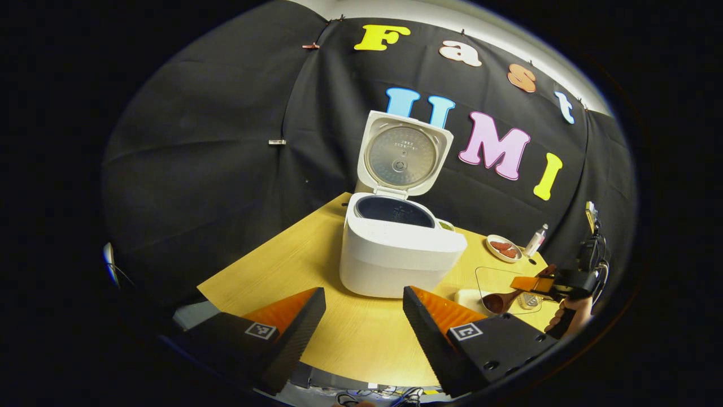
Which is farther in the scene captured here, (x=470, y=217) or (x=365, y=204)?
(x=470, y=217)

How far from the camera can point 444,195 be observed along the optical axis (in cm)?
80.8

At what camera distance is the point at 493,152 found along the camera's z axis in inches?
26.02

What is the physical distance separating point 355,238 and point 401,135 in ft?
1.08

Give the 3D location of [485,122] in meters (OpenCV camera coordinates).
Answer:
(0.584, -0.465, 0.619)

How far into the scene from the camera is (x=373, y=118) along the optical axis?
1.334 ft

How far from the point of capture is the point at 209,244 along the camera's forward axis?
60.0 cm

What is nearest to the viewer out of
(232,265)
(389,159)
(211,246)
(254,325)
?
(254,325)

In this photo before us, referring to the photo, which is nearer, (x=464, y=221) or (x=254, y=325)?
(x=254, y=325)

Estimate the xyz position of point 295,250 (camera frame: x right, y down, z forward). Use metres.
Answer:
(-0.181, 0.127, 0.452)

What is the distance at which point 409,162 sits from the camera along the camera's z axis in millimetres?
480

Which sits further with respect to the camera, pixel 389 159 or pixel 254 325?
pixel 389 159

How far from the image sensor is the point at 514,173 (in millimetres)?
651

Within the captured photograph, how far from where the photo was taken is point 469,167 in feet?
2.39

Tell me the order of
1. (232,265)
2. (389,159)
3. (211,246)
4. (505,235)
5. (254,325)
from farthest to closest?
1. (505,235)
2. (211,246)
3. (389,159)
4. (232,265)
5. (254,325)

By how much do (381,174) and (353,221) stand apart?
0.855ft

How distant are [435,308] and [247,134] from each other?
904 mm

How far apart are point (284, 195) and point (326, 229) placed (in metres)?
0.53

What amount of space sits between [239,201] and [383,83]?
956 millimetres

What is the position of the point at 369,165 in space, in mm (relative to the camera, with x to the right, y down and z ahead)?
(18, -137, 494)

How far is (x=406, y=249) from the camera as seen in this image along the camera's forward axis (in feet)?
0.88

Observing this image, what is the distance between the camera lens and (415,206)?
0.50 m

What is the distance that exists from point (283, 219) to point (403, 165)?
0.81m
